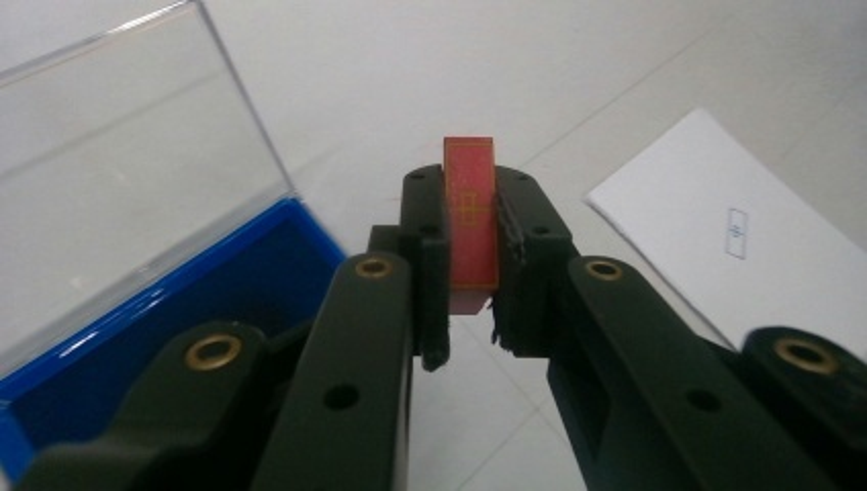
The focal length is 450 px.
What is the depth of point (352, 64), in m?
0.256
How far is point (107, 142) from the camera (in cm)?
21.5
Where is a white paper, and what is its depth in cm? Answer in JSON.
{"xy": [759, 262], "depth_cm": 23.4}
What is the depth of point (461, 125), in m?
0.248
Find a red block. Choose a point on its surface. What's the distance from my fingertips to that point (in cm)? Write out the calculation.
Where the fingertips would meet: at (453, 226), depth ≈ 10.8 cm
Red block: at (471, 187), depth ≈ 10.6 cm
Ahead = object depth - fingertip depth = 10.6 - 10.8 = -0.2 cm
Right of the fingertips ≈ 0.4 cm
Down from the fingertips ≈ -0.9 cm
Total distance = sqrt(ahead^2 + right^2 + down^2) = sqrt((-0.2)^2 + 0.4^2 + (-0.9)^2) = 1.0 cm
